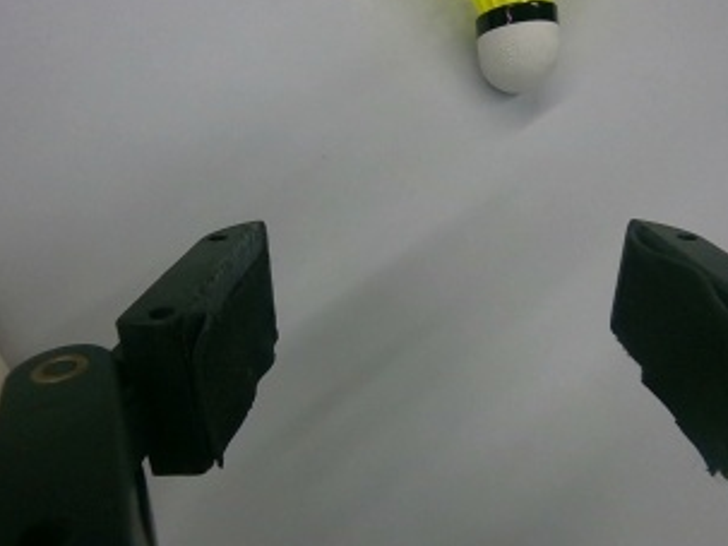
What's the camera's distance to the surface at (618, 200)?
[A] 352 mm
[B] 172 mm
B
What's the camera's distance to the loose shuttlecock @ (515, 37)?
[A] 82 mm
[B] 156 mm
B
What's the camera's distance to the surface at (551, 523)?
[A] 153 mm
[B] 301 mm
A
What's the camera's distance to the surface at (714, 222)?
[A] 350 mm
[B] 171 mm
B
What's the camera's distance to the surface at (621, 426)?
[A] 158 mm
[B] 97 mm
A
